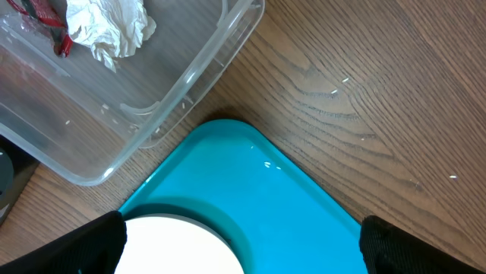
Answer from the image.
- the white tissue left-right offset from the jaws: Left by 101 millimetres
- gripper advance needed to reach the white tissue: 134 millimetres
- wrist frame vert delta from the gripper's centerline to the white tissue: Up by 68 millimetres
